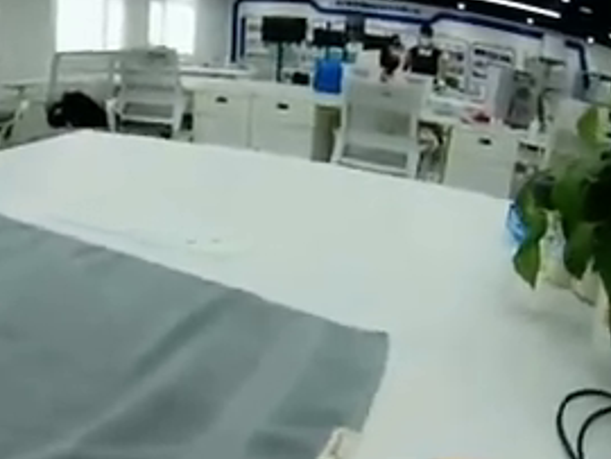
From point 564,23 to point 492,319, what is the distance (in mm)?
7196

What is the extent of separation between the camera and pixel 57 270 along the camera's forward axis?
0.48m

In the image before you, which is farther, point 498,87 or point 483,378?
point 498,87

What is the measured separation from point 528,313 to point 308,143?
2363 mm

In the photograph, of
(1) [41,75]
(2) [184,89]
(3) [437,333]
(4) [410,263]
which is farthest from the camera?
(1) [41,75]

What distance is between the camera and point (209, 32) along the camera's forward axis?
6190 millimetres

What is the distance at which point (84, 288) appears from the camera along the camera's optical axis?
454mm

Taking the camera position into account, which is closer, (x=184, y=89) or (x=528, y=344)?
(x=528, y=344)

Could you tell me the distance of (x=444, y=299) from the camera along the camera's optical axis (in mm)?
549

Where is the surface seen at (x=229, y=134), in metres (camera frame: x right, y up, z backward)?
(-0.457, 0.595, -2.927)

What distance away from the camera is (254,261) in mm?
577

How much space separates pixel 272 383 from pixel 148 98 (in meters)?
2.94

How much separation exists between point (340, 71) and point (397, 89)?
32.50 inches

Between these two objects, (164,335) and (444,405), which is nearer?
(444,405)

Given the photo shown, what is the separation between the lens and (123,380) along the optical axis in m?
0.33

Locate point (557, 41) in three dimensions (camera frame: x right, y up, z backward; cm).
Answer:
(385.1, 270.6, -597.1)

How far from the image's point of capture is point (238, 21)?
6.27 meters

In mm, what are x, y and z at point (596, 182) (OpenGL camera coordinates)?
(312, 53, -438)

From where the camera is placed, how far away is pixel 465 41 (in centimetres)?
616.3

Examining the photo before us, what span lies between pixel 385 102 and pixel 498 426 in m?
2.58

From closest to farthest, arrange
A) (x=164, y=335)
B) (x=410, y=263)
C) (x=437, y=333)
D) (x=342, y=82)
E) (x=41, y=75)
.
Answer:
(x=164, y=335) < (x=437, y=333) < (x=410, y=263) < (x=342, y=82) < (x=41, y=75)

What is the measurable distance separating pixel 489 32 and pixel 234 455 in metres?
7.11

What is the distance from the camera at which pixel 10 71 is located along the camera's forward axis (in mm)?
3805
